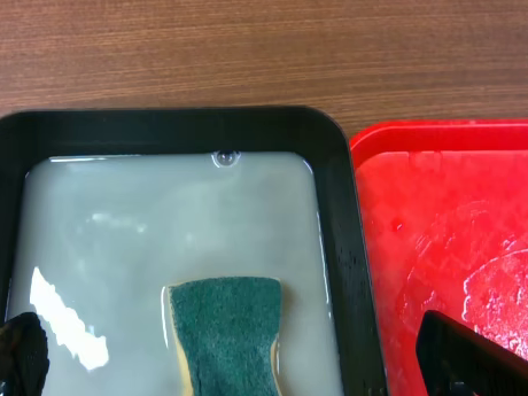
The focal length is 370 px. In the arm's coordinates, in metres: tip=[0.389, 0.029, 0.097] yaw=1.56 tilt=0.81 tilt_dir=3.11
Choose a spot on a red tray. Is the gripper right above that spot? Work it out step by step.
Red tray: at (478, 188)
Where the gripper would land: (224, 334)
Error right in the picture ≈ 0.155 m
Error up in the picture ≈ 0.086 m
Picture right, in the arm's axes = (cos(yaw), sin(yaw)) = (cos(1.56), sin(1.56)) = (0.011, 1.000)
Picture up, in the arm's axes = (-sin(yaw), cos(yaw)) = (-1.000, 0.011)
Move = error right × picture right + error up × picture up = 0.155 × (0.011, 1.000) + 0.086 × (-1.000, 0.011) = (-0.084, 0.156) m
New position = tip + move = (0.389, 0.029) + (-0.084, 0.156) = (0.305, 0.185) m
Distance to move = √((-0.084)² + 0.156²) = 0.177 m
Lined up (within 0.02 m)? 0.177 ≥ 0.02, so no
